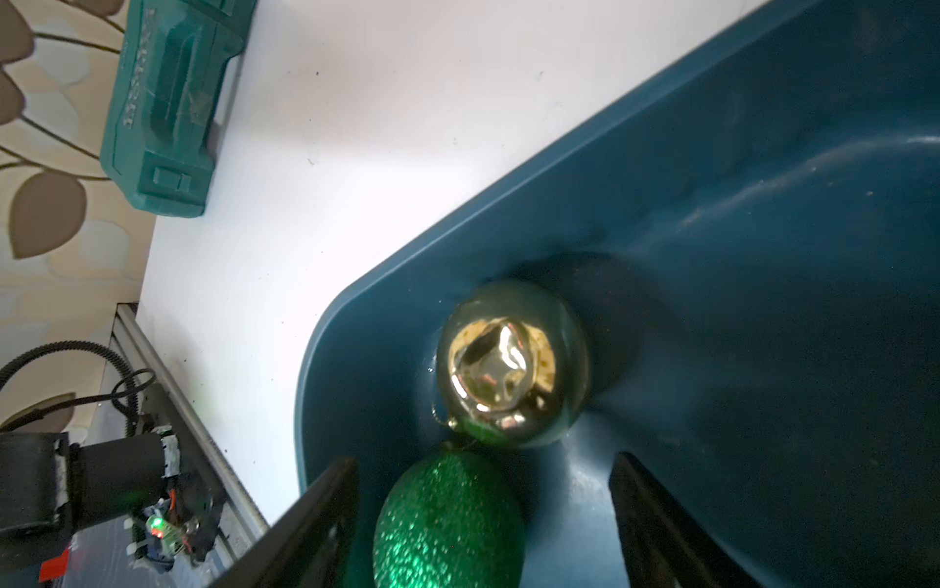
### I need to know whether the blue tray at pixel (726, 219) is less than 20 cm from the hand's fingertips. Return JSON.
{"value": true}

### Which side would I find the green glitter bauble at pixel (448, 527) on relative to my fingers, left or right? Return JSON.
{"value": "left"}

